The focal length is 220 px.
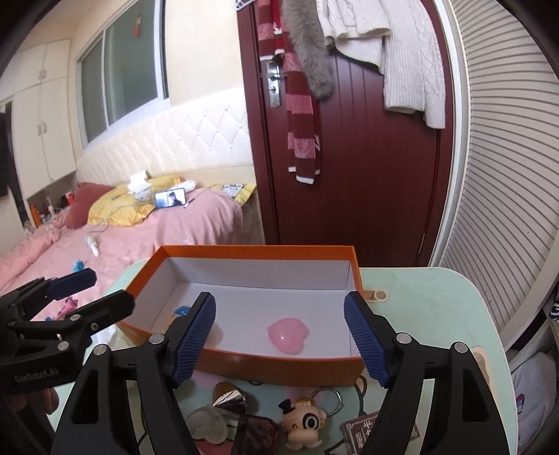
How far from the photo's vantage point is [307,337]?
0.20m

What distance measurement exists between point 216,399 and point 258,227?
34.31 inches

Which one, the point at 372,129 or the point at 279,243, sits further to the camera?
the point at 279,243

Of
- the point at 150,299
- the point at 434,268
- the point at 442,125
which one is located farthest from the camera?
the point at 442,125

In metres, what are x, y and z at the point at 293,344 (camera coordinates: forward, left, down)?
(0.194, -0.014, 0.104)

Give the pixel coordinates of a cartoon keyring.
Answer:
(306, 422)

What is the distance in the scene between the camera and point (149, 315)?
0.22 m

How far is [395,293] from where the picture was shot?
0.23 meters

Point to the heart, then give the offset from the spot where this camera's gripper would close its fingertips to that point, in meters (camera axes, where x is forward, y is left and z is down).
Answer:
(288, 335), offset (0.072, -0.008, 0.061)

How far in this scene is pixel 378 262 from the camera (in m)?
0.91

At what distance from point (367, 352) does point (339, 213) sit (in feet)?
2.69

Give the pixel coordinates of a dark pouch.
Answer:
[255,438]

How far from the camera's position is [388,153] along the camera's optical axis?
67.1 centimetres

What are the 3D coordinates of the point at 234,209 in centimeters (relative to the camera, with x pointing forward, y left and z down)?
(75.9, 16.2, -10.4)

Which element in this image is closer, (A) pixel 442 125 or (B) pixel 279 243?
(A) pixel 442 125

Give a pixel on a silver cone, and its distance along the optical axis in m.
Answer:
[231, 399], 0.134 m

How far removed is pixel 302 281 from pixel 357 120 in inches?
26.09

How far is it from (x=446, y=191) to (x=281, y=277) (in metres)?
0.79

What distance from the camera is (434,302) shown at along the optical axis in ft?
0.68

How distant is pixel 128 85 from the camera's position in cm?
78.4

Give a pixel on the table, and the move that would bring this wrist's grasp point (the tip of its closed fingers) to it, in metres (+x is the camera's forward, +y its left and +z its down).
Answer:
(426, 315), offset (0.067, -0.171, 0.053)

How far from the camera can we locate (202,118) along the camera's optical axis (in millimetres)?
782
